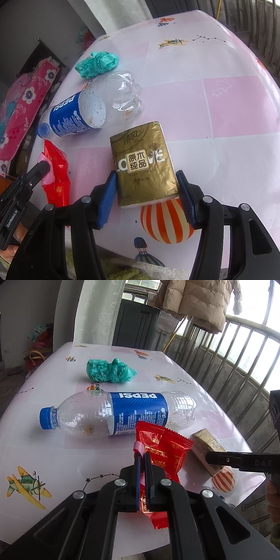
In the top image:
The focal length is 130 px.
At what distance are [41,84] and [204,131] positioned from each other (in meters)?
2.611

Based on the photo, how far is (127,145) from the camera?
4.85 inches

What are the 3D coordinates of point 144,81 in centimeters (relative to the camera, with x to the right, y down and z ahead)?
(0.7, -9.9, 21.2)

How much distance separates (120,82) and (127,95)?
18mm

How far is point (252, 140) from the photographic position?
109mm

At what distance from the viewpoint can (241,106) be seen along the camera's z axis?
128 millimetres

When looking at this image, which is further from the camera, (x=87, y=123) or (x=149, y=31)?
(x=149, y=31)

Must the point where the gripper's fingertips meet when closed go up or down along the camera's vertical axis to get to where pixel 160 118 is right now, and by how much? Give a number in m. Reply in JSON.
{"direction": "up", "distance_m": 0.069}

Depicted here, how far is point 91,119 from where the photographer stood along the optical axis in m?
0.160

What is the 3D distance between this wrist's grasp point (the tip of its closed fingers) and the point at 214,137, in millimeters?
84

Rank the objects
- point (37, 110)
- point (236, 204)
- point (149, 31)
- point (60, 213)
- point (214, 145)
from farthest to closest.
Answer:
point (37, 110) → point (149, 31) → point (214, 145) → point (236, 204) → point (60, 213)

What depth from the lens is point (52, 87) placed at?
1.983 meters

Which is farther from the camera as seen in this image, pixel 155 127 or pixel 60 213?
pixel 155 127

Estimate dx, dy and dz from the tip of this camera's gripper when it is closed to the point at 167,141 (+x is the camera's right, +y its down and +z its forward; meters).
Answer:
(0.022, -0.038, 0.025)

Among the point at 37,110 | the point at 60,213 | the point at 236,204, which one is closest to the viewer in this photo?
the point at 60,213

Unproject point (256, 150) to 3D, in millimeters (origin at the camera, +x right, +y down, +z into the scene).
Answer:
(124, 10, 103)

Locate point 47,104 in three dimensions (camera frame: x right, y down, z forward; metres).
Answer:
(-1.713, -0.657, 1.972)

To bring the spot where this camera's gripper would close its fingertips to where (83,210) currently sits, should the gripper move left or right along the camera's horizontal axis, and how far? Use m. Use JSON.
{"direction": "left", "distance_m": 0.044}

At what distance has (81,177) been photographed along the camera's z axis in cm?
18.4

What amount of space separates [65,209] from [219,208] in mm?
96

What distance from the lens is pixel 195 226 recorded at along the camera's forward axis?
0.200 feet

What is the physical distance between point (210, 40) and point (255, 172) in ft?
0.881

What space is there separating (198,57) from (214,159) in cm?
18.4

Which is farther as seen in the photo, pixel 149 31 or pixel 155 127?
pixel 149 31

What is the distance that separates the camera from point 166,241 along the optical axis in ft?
0.351

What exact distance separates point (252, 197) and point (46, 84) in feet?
8.918

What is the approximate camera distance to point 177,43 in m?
0.235
